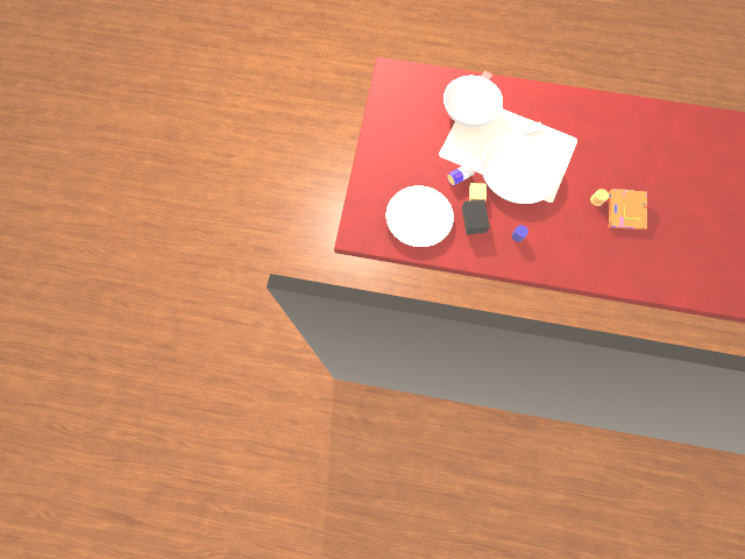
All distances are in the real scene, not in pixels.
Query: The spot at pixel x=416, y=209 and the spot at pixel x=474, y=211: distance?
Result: 5.6 inches
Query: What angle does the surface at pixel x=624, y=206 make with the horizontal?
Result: 13°
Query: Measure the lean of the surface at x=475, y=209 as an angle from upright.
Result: 90°
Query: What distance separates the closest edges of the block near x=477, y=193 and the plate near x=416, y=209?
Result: 2.0 inches
